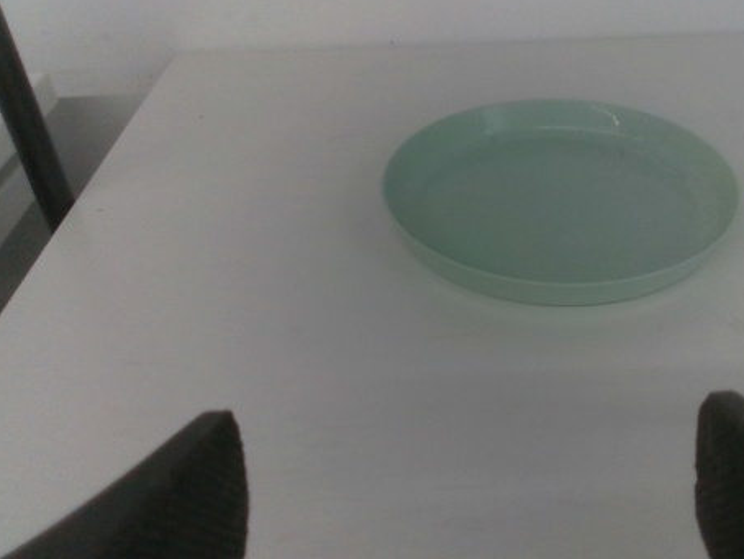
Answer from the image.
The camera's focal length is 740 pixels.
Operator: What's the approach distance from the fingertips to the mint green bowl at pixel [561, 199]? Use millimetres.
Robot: The along-axis distance from the fingertips to the mint green bowl at pixel [561, 199] works out to 298 millimetres.
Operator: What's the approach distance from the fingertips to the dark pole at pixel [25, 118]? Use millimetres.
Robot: The along-axis distance from the fingertips to the dark pole at pixel [25, 118] works out to 292 millimetres.
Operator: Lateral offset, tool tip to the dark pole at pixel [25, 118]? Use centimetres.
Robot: Measured sideways from the fingers, the position of the dark pole at pixel [25, 118] is 22.7 centimetres to the left.
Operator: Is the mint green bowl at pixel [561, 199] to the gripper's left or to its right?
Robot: Compared with the jaws, the mint green bowl at pixel [561, 199] is off to the right.
